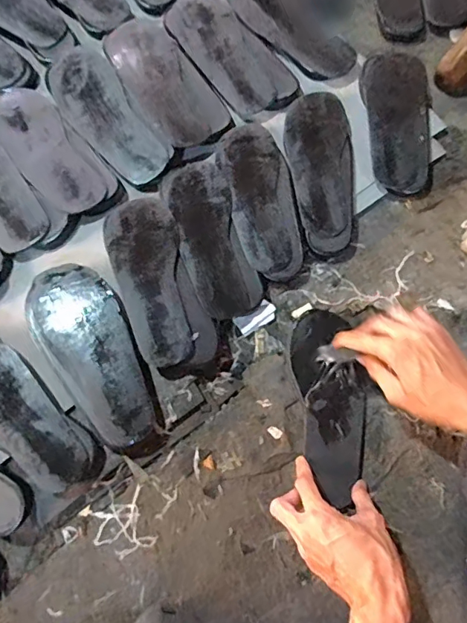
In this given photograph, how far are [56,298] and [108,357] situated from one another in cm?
9.7

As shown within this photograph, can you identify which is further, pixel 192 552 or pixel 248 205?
pixel 248 205

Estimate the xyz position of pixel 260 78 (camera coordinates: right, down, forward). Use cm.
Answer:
(4.2, -35.7, 72.0)

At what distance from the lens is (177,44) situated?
73.3cm

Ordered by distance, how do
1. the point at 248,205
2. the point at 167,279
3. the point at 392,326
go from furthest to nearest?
1. the point at 248,205
2. the point at 167,279
3. the point at 392,326

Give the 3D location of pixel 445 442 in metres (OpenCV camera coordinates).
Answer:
(0.260, 0.161, 0.577)

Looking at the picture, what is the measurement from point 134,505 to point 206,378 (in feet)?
0.55

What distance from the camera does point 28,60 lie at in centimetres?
73.1

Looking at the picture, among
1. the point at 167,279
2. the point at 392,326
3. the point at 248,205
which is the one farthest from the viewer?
the point at 248,205

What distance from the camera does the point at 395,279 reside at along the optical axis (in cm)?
64.5

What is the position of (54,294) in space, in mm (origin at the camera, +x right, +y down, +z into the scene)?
(-215, -20, 567)

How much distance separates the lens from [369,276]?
25.63 inches

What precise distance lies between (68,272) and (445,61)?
639 millimetres

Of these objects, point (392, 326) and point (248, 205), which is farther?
point (248, 205)

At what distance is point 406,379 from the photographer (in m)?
0.48

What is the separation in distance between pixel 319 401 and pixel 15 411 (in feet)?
1.15

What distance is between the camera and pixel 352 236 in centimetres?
66.6

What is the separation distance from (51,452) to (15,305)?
0.19 m

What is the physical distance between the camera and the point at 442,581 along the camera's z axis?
1.726 ft

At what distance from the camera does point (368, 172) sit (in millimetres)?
671

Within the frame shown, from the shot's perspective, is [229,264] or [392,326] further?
[229,264]

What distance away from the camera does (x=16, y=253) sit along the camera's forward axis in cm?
60.9

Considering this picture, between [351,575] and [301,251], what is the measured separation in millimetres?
381
